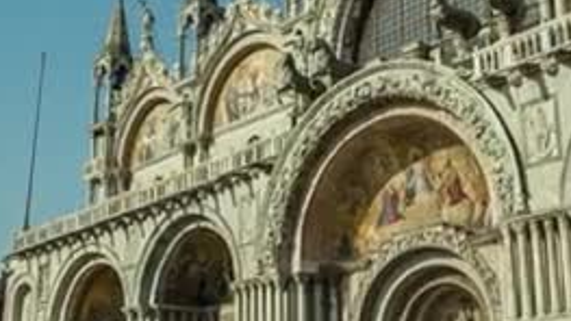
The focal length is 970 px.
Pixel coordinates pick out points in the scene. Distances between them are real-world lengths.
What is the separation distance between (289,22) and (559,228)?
14.0 m

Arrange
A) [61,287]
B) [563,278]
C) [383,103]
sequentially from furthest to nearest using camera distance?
[61,287], [383,103], [563,278]

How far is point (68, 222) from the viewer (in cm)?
3245

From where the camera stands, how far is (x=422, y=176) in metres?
21.7

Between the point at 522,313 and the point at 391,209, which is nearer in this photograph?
the point at 522,313

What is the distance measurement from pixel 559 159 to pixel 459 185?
148 inches

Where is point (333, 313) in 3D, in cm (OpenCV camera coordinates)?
(114, 363, 2286)

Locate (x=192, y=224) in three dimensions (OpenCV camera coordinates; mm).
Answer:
(-2589, 1789, 27098)

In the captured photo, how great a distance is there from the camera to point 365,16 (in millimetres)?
27318

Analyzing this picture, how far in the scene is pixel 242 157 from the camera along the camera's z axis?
82.4ft

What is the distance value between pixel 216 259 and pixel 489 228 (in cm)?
1096

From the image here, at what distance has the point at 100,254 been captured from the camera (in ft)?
100

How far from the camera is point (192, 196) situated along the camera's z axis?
26910 millimetres

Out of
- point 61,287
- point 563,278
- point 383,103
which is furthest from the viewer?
point 61,287

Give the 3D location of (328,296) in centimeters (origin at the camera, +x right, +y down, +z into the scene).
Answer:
(104, 323, 2296)

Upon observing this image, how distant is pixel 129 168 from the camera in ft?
116

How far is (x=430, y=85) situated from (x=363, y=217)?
171 inches

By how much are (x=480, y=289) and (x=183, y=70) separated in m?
16.5

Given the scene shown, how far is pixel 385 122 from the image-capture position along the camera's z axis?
21.5m

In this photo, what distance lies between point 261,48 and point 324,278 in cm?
988

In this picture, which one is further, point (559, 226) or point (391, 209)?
point (391, 209)

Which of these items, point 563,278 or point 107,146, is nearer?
point 563,278

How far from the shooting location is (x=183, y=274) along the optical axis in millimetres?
28401
